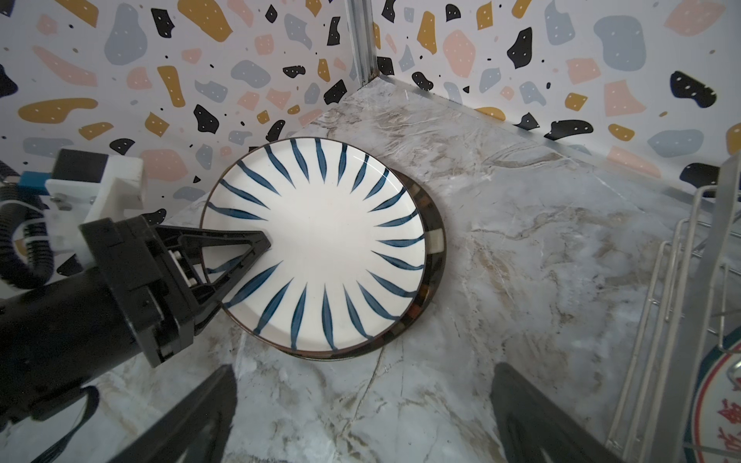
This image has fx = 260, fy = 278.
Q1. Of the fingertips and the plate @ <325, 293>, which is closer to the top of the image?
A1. the plate @ <325, 293>

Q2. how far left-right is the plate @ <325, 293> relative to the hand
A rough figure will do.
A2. 4 cm to the left

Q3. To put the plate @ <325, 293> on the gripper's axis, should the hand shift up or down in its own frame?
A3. down

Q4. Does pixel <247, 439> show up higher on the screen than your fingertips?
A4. no

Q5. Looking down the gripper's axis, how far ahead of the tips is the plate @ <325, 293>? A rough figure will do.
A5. 12 cm

